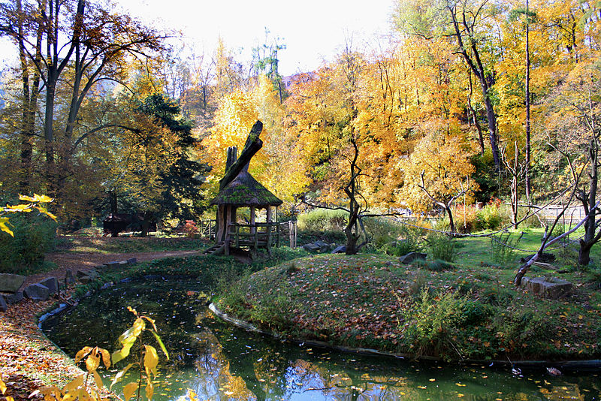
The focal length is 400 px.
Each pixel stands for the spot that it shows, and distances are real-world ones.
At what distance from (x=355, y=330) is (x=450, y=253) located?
13.0 feet

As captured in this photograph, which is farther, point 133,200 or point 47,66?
point 133,200

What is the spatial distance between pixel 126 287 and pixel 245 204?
506 cm

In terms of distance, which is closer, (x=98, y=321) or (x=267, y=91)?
(x=98, y=321)

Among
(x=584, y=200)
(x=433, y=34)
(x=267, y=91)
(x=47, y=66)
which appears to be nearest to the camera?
(x=584, y=200)

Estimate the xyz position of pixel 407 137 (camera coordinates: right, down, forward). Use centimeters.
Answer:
(672, -399, 2511)

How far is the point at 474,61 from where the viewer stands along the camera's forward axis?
79.4ft

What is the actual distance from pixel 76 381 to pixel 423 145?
1875cm

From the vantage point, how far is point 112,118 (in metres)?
17.0

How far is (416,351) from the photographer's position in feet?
19.7

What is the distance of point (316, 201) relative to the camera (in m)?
24.6

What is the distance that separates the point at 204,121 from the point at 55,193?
56.4ft

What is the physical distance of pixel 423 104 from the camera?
77.8 ft

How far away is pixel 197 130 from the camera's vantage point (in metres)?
28.6

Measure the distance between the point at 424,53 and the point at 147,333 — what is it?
22354mm

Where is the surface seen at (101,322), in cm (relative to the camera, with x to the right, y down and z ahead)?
(-387, 238, 779)

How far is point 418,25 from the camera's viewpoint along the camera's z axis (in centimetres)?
2622

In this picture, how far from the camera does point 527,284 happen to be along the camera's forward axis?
6.90 m

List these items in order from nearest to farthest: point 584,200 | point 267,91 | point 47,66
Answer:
point 584,200 < point 47,66 < point 267,91

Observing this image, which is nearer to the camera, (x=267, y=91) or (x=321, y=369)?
(x=321, y=369)

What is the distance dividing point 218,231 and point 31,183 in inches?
267

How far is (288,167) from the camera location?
20422 mm

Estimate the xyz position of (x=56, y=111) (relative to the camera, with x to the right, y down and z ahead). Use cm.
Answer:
(-1159, -423, 1900)
